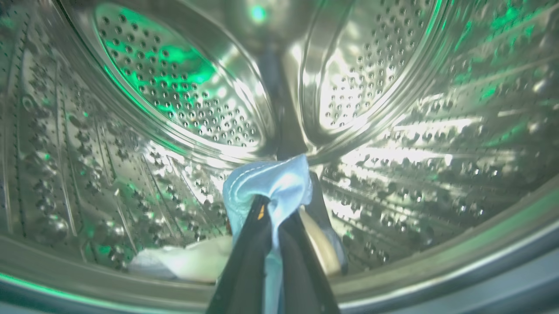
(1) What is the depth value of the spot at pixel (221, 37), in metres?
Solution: 0.256
